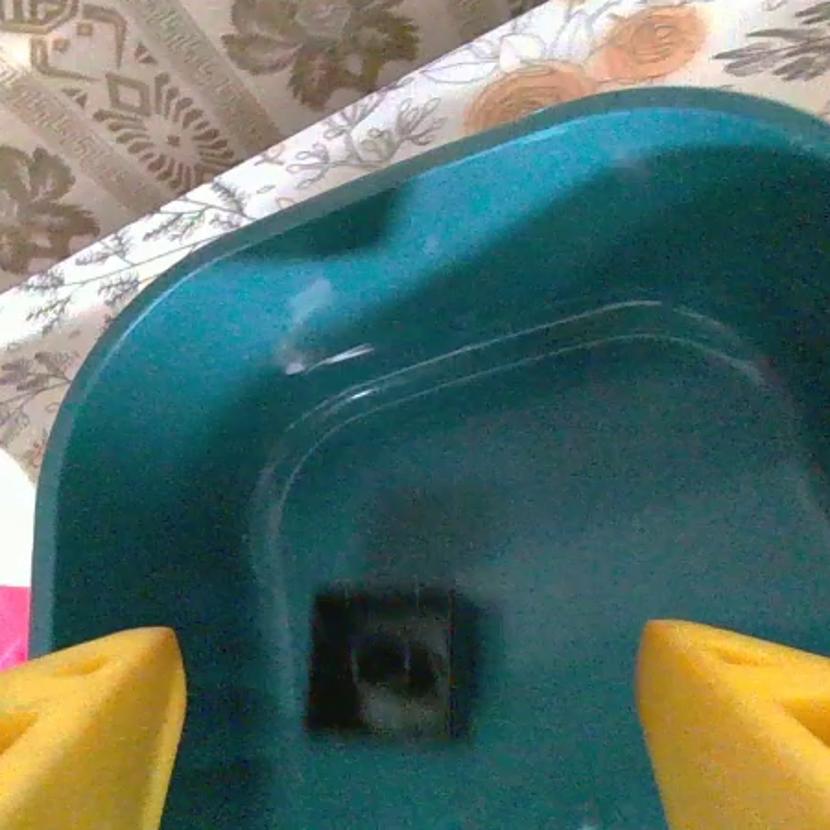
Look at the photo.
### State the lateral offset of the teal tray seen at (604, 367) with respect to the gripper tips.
4.9 cm to the right.

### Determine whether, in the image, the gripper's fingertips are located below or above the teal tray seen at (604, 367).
Below.

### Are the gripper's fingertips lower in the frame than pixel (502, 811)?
No.

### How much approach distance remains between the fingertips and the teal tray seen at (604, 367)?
9.1 cm.

